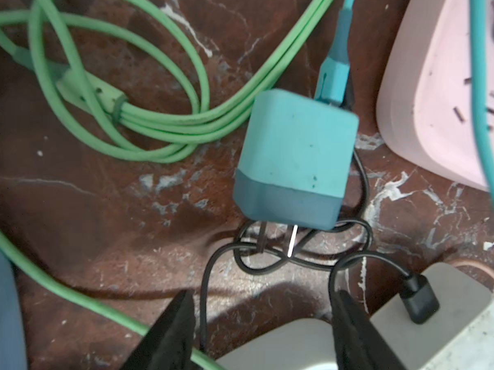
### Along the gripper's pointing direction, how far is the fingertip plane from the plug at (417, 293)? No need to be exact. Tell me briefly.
Something like 22 mm.

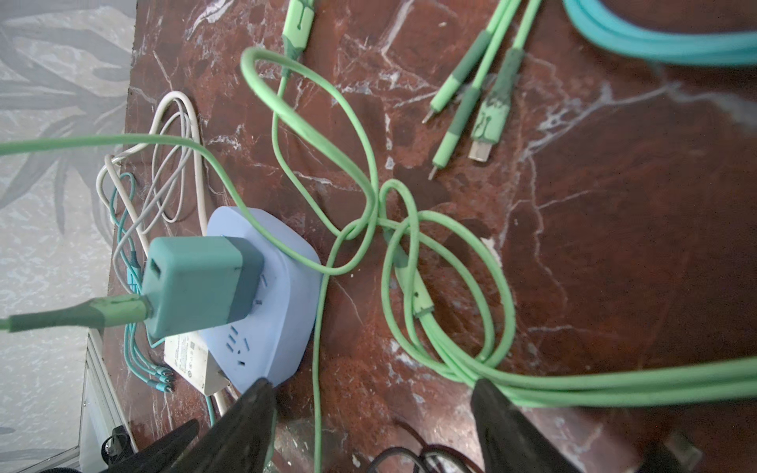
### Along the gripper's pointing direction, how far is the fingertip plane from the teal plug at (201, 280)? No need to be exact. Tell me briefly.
Something like 43 mm.

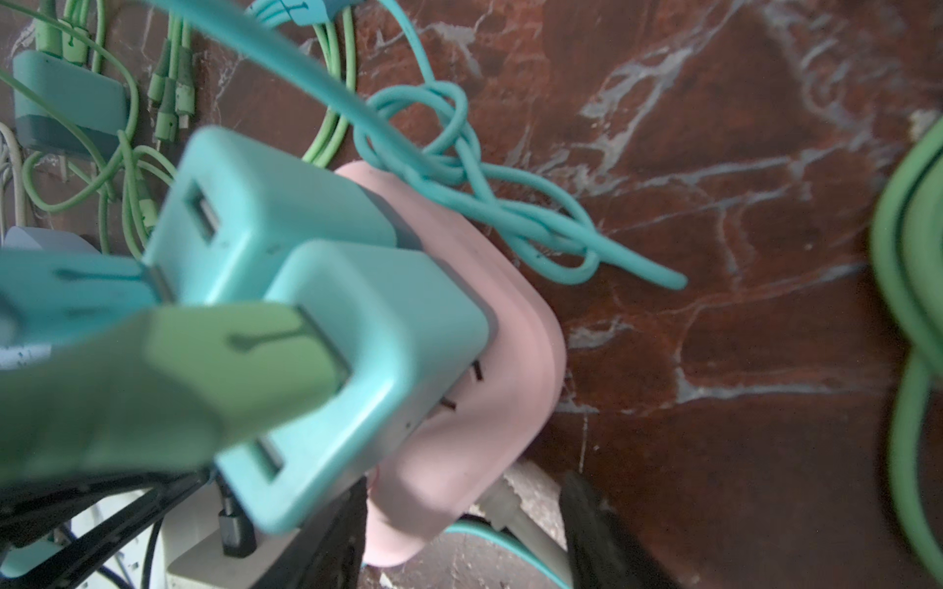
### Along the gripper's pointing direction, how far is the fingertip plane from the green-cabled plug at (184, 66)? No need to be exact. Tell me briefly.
Something like 154 mm.

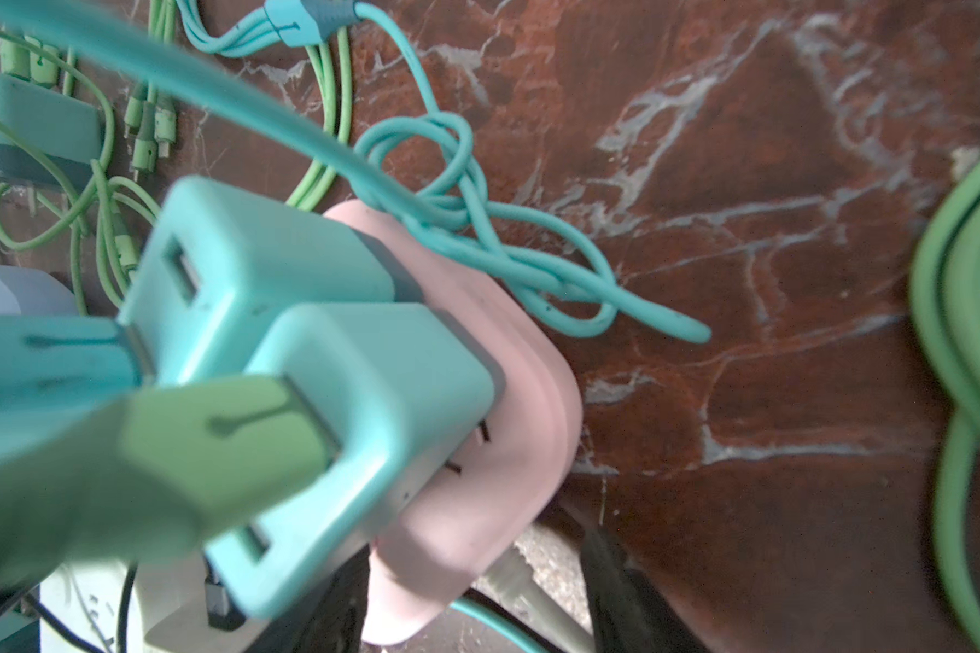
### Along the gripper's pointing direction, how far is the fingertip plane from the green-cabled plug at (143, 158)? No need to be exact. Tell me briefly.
Something like 146 mm.

